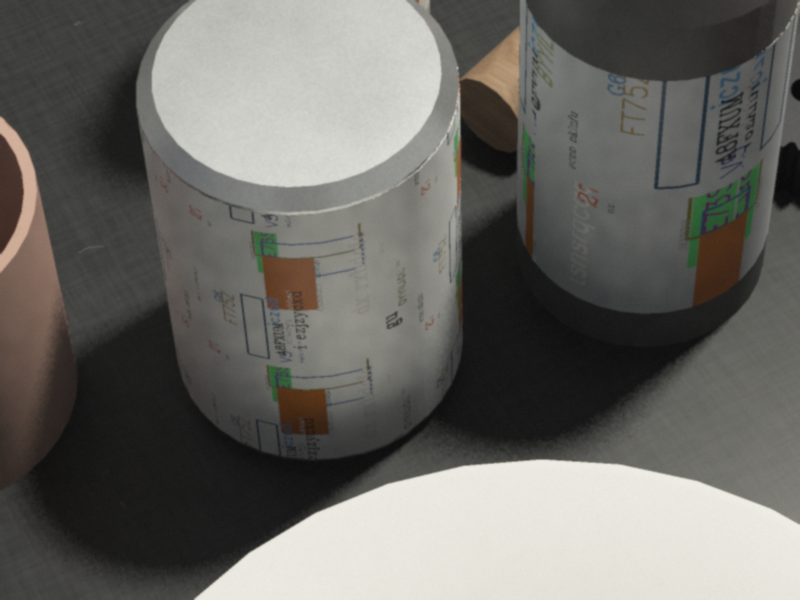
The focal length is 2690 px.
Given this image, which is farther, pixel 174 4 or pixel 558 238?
pixel 174 4

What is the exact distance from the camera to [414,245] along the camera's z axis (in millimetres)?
622

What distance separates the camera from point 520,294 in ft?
2.33

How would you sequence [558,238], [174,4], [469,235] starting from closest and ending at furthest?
[558,238]
[469,235]
[174,4]

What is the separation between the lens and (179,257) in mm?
631

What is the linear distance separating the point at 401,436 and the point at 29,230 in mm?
113

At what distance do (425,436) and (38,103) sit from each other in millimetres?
156

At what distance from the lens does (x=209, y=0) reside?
626 mm

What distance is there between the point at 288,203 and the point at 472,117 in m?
0.15

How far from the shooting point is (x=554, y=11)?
0.61m

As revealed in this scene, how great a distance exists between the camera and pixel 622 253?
2.192ft

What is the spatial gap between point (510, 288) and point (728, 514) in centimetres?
9.9

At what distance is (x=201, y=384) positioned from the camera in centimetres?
67.2

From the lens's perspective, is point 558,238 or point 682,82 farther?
point 558,238

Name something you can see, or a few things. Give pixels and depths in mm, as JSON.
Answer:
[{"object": "can", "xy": [307, 216], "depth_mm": 595}]

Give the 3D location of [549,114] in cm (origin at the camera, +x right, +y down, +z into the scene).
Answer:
(3.6, -4.4, 64.3)

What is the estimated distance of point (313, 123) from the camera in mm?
604

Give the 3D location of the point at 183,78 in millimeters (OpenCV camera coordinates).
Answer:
(-49, -50, 612)
